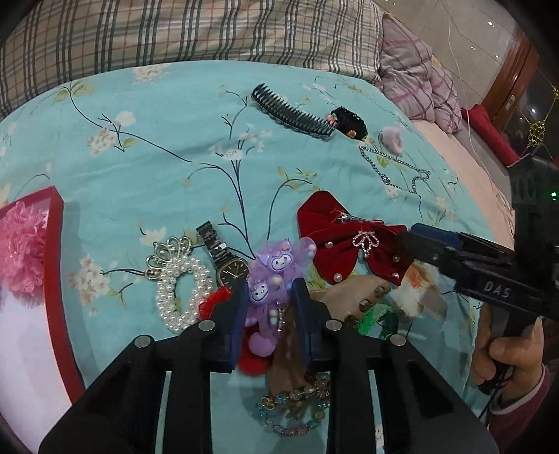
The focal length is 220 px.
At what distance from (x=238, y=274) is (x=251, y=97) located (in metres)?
0.252

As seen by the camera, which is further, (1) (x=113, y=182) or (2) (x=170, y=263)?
(1) (x=113, y=182)

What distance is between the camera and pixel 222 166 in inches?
8.80

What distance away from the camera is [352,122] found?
0.949 ft

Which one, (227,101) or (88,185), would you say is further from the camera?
(227,101)

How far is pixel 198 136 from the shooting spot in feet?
0.761

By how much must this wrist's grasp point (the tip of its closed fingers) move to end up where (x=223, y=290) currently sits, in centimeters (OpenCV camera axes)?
(-3.1, 0.7, 0.9)

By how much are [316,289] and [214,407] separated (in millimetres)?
123

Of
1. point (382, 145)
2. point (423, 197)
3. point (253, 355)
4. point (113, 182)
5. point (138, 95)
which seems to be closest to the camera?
point (253, 355)

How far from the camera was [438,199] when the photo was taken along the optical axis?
0.284 metres

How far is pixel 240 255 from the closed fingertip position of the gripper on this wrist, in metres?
0.059

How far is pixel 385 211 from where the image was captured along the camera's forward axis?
233 mm

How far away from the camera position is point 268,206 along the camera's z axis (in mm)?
209

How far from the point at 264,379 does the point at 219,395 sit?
3.6cm

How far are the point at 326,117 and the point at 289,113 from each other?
0.064m

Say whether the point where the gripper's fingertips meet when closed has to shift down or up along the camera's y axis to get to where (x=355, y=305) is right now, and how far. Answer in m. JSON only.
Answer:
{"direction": "down", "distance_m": 0.019}

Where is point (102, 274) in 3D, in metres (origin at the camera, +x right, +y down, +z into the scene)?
(-0.146, 0.040, 0.145)

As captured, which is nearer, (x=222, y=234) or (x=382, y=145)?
(x=222, y=234)

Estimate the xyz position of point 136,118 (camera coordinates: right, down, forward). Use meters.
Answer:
(-0.175, -0.146, 0.219)

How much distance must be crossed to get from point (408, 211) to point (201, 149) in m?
0.273

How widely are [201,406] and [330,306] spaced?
0.364 ft

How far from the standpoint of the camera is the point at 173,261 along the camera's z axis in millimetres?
168

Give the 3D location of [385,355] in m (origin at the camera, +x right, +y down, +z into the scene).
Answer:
(0.044, 0.047, 0.062)

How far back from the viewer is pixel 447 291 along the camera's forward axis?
0.582ft

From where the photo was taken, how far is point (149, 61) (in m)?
0.249

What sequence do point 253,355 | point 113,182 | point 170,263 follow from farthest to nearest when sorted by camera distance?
point 113,182
point 170,263
point 253,355

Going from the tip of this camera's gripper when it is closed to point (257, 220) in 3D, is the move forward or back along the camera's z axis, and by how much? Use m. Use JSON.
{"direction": "forward", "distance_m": 0.070}
